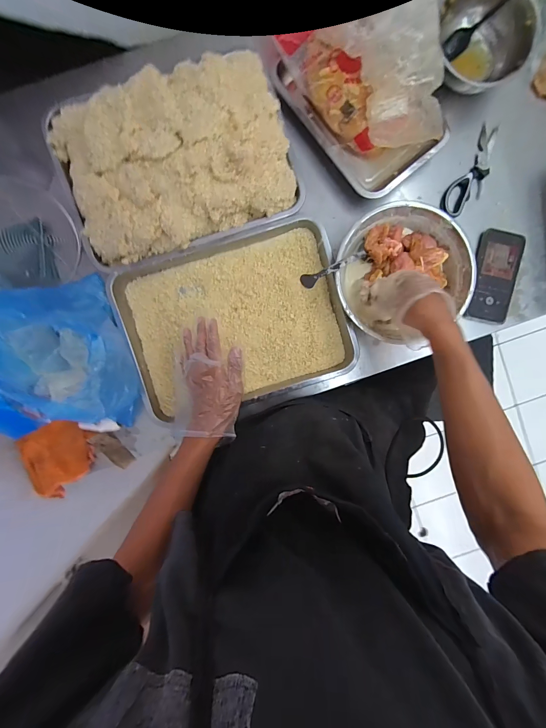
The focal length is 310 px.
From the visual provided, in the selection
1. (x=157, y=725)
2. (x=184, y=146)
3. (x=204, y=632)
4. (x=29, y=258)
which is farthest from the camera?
(x=29, y=258)

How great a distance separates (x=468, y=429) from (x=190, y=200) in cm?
50.8

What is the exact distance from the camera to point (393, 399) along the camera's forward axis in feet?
1.975

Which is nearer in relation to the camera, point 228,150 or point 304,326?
point 228,150

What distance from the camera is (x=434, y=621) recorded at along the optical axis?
0.182 metres

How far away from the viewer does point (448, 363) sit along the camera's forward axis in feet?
1.301

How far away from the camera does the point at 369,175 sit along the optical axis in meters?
0.582

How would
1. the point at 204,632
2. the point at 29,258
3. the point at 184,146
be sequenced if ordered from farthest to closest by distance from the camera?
the point at 29,258, the point at 184,146, the point at 204,632

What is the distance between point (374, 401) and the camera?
1.921 ft

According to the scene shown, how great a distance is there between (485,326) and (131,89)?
2.350ft

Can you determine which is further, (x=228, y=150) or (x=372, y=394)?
(x=372, y=394)

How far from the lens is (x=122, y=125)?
0.468 m

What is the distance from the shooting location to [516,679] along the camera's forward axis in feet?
0.537

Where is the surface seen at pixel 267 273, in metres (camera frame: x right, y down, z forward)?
(-0.011, -0.163, 0.560)

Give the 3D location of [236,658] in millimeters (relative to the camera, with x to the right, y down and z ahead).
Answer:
(-19, 156, 164)

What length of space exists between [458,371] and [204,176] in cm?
45.8

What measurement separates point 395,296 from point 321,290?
0.139 m

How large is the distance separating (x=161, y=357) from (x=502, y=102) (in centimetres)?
78.4

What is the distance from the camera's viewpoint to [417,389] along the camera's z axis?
62.7 centimetres

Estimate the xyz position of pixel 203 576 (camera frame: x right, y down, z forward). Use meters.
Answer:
(-0.049, 0.148, 0.215)

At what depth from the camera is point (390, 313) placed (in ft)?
1.632

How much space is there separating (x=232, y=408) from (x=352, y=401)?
0.217 meters

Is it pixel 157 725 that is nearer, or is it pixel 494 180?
pixel 157 725
